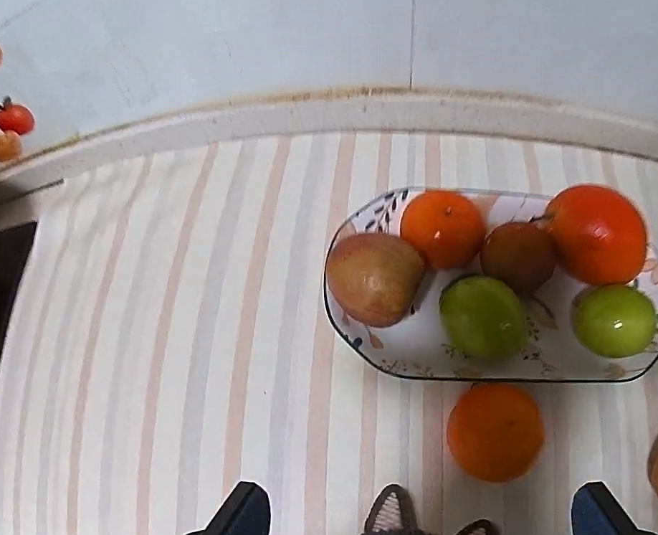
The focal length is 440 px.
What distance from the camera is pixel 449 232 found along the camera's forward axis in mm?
294

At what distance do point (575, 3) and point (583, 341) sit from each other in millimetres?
271

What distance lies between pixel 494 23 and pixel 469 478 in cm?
35.4

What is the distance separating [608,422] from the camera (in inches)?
10.19

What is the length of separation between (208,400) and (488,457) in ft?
0.684

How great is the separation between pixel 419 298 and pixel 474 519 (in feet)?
0.537

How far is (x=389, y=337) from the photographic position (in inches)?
12.04

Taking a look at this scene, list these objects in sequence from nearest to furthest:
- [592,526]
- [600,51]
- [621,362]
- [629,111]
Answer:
[592,526] → [621,362] → [600,51] → [629,111]

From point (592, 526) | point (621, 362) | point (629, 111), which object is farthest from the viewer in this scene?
point (629, 111)

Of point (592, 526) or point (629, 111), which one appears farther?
point (629, 111)

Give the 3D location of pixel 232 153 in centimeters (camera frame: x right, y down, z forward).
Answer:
(-10.1, -11.8, 43.7)

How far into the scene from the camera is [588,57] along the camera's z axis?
0.309m

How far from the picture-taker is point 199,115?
41.8 cm

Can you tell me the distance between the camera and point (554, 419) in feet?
0.877

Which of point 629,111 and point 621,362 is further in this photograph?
point 629,111

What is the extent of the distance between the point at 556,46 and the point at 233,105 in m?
0.298

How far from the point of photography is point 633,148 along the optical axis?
0.370 metres

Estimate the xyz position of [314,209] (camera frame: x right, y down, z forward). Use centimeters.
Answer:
(-1.4, -5.1, 38.5)

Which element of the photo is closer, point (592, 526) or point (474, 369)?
point (592, 526)

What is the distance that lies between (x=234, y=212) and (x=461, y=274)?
0.209m

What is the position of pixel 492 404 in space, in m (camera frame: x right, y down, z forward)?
(0.097, 0.081, 0.239)

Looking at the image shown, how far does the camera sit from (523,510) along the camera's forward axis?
24.1 cm

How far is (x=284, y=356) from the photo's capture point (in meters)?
0.324
